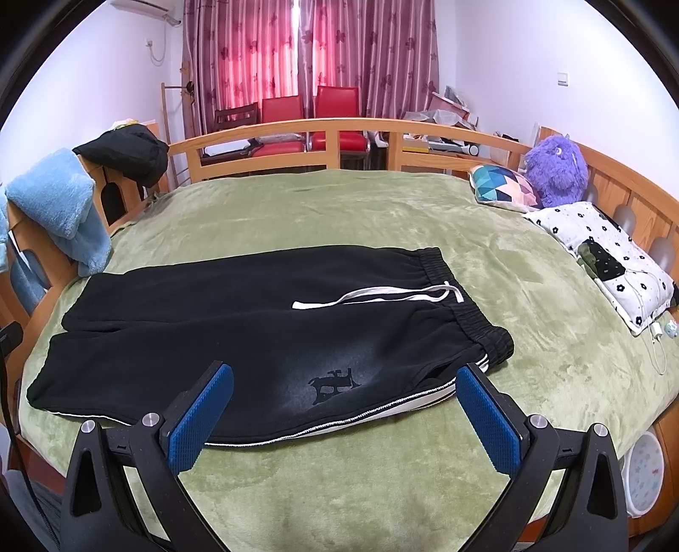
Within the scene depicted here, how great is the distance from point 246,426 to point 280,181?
0.919 metres

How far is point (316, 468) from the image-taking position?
0.800 ft

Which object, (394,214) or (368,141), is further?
(368,141)

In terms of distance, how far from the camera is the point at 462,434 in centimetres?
26.9

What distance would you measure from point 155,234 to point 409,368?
34.44 inches

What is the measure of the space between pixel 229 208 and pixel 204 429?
87.3 centimetres

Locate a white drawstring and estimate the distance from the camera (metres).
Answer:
(385, 290), 0.444 metres

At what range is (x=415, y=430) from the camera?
0.920 feet

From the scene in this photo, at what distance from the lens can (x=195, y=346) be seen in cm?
34.3

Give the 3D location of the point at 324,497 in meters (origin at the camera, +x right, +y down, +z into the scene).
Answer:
(-0.023, 0.226, 0.218)

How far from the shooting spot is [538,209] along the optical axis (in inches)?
32.53

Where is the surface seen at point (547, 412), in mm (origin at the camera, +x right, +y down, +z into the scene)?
(299, 182, 268)

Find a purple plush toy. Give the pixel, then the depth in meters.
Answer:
[556,170], 0.772 meters

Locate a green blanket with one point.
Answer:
[382,212]

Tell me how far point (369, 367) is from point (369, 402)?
6.9 cm

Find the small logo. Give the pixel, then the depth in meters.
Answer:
(333, 382), 0.318 meters

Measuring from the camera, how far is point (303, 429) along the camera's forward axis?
0.254 m

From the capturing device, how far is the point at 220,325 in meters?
0.366

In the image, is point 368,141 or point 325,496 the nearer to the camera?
point 325,496

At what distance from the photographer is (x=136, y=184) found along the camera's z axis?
81.5 cm

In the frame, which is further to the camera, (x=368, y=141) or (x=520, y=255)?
(x=368, y=141)
